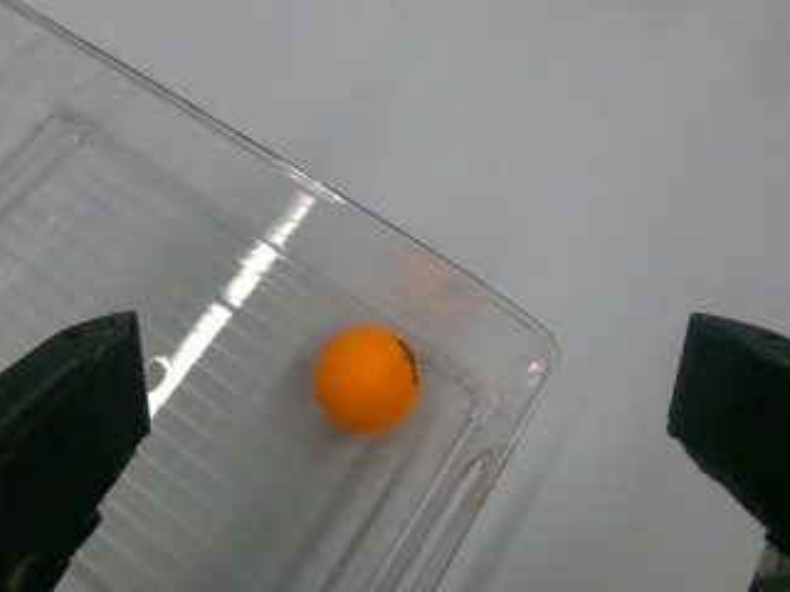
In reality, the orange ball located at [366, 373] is 3.9 centimetres wide.
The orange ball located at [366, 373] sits 18.9 centimetres from the camera.
